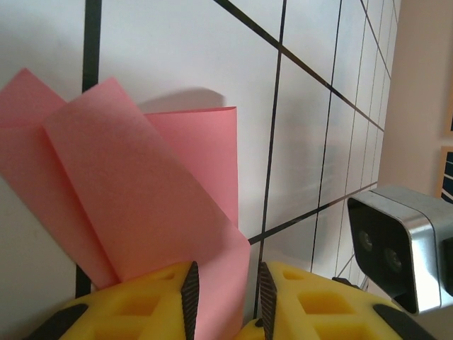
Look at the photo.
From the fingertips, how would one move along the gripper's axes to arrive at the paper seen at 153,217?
Left: 22 millimetres, up: 25 millimetres and back: 3 millimetres

